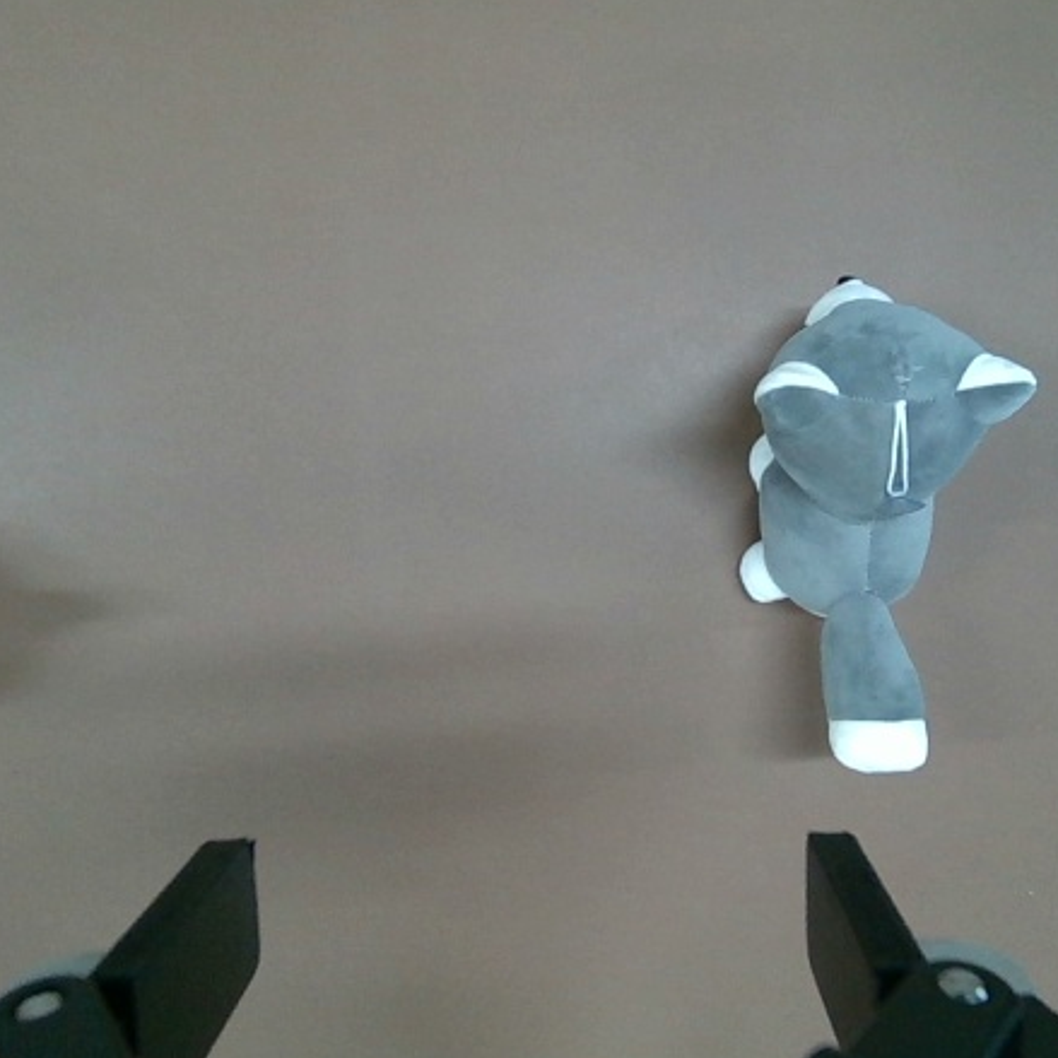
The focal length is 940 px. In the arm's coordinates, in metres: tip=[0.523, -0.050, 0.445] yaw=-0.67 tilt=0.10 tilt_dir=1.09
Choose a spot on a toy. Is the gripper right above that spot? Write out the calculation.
Toy: at (880, 398)
Going straight down, the gripper lands at: (585, 587)
Error right in the picture ≈ 0.150 m
Error up in the picture ≈ 0.106 m
Picture right, in the arm's axes = (cos(yaw), sin(yaw)) = (cos(-0.67), sin(-0.67)) = (0.784, -0.621)
Picture up, in the arm's axes = (-sin(yaw), cos(yaw)) = (0.621, 0.784)
Move = error right · picture right + error up · picture up = 0.150 · (0.784, -0.621) + 0.106 · (0.621, 0.784) = (0.183, -0.010) m
Target = tip + move = (0.523, -0.050) + (0.183, -0.010) = (0.706, -0.060) m
Distance to move = √(0.183² + (-0.010)²) = 0.183 m
Lined up (within 0.02 m)? 0.183 ≥ 0.02, so no
